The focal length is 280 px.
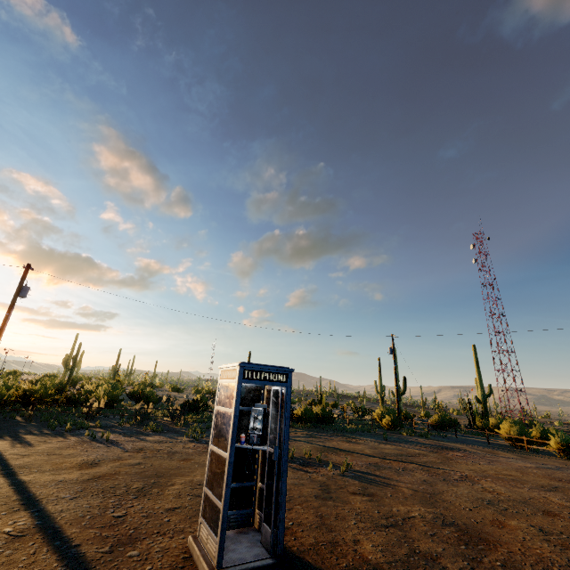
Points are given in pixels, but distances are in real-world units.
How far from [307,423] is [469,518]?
55.8 feet

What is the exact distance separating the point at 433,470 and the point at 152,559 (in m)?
10.4

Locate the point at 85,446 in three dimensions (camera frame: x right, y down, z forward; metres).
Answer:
(-7.01, 5.69, 10.04)

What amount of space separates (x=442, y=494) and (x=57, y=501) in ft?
30.2

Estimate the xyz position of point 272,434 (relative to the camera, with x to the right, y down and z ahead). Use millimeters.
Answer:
(-215, 2480, 4738)

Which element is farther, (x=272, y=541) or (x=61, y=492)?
(x=61, y=492)

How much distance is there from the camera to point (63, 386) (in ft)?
98.4

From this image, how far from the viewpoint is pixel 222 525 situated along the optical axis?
3.78 metres

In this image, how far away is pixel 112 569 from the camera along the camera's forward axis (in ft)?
12.3

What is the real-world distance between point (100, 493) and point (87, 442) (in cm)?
594

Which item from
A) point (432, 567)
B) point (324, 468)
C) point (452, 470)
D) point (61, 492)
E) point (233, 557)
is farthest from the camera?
point (452, 470)

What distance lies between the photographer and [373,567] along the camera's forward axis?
4164 millimetres

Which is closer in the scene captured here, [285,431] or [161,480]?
[285,431]

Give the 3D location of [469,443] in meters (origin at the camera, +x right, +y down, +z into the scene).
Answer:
(13.81, 11.81, 21.30)

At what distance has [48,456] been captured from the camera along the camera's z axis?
28.0 feet

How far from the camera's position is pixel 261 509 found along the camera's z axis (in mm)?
4770

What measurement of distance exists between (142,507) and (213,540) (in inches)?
106

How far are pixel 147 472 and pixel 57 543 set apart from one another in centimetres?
398

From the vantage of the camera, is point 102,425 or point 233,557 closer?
point 233,557

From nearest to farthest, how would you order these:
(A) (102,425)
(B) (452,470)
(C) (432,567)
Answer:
(C) (432,567), (B) (452,470), (A) (102,425)

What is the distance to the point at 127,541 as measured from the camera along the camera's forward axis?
4.41 metres

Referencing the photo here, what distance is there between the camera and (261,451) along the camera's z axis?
5184 mm

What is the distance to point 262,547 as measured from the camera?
4.19 meters
